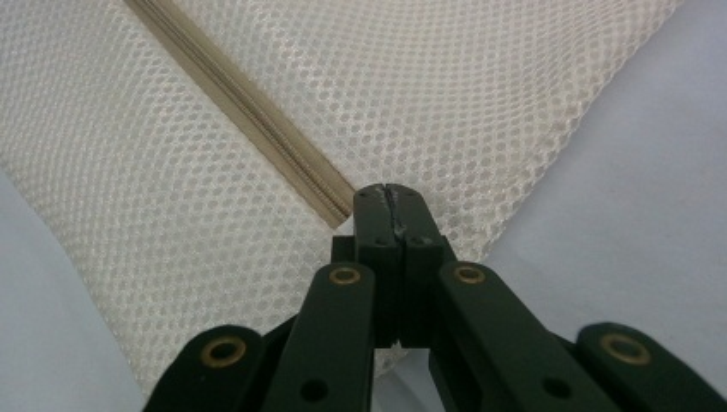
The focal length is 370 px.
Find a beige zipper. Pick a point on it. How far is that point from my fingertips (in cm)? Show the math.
Where the fingertips would meet: pixel (392, 227), depth ≈ 11.2 cm
Beige zipper: pixel (247, 110), depth ≈ 11.9 cm
Forward = object depth − fingertip depth = 11.9 − 11.2 = 0.7 cm
Right of the fingertips ≈ -4.6 cm
Down from the fingertips ≈ -3.7 cm
Total distance = √(forward² + right² + down²) = √(0.7² + (-4.6)² + (-3.7)²) = 5.9 cm
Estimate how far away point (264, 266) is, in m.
0.093
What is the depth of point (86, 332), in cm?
11.8
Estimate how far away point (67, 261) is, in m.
0.129
